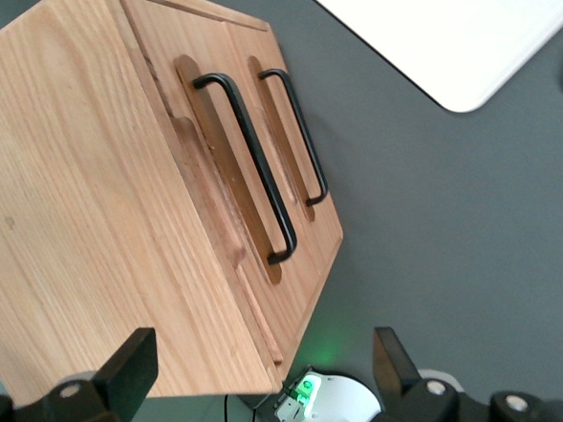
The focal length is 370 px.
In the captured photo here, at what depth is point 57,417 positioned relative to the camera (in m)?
0.089

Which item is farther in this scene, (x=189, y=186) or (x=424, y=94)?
(x=424, y=94)

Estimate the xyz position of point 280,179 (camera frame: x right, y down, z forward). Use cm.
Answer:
(-0.1, -3.7, 42.1)

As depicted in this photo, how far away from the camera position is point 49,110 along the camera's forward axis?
0.275 metres

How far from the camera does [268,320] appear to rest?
0.310m

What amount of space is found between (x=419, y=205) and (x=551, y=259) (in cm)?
19.3

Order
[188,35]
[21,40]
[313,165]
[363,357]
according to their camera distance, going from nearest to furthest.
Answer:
[21,40]
[188,35]
[313,165]
[363,357]

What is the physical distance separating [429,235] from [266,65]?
1.125 ft

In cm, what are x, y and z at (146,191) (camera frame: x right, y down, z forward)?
(-9.9, -1.4, 27.1)

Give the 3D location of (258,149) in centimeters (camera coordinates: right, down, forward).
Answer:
(-1.8, -5.0, 29.6)

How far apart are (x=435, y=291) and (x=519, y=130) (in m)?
0.268

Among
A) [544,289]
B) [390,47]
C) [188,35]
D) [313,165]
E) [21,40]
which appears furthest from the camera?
[544,289]

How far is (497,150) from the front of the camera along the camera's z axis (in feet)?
1.594

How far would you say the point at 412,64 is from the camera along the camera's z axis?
1.576 feet

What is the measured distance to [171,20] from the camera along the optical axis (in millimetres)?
294

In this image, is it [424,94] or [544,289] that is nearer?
[424,94]

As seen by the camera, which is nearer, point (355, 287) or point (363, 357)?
point (355, 287)

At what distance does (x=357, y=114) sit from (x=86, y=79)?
14.67 inches

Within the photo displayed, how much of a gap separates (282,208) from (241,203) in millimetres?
35

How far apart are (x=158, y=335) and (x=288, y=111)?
0.308 meters

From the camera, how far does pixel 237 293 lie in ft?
0.936

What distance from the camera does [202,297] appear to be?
28.9cm

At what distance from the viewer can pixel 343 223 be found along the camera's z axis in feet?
1.960
